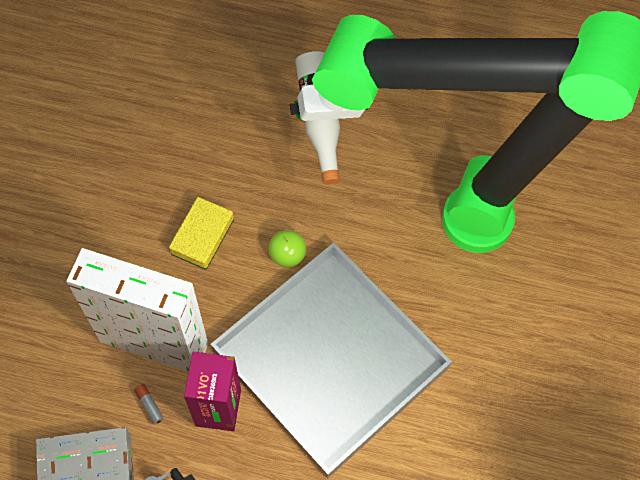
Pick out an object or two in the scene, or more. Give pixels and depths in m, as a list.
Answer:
- tray (331, 358): 1.836 m

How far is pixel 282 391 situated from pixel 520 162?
22.21 inches

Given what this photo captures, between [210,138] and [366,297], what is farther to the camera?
[210,138]

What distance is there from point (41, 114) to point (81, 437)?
66.5 centimetres

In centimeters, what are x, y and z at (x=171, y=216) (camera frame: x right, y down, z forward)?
(-27.6, -4.4, 194.9)

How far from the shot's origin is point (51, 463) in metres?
1.702

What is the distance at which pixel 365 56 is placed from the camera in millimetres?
1568

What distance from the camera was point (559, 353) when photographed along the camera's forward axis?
6.064 feet

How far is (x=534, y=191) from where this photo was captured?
1.979 m

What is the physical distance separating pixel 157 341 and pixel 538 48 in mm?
763

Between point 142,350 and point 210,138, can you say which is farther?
point 210,138

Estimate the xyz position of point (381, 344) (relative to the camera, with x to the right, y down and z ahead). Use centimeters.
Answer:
(10.8, 18.4, 184.8)

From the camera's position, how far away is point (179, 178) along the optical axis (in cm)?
198.1

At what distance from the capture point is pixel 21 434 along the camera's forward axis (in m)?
1.778

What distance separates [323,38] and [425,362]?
70.3cm

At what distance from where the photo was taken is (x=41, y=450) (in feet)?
5.612

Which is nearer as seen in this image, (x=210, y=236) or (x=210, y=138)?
(x=210, y=236)

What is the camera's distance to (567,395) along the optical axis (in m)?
1.817
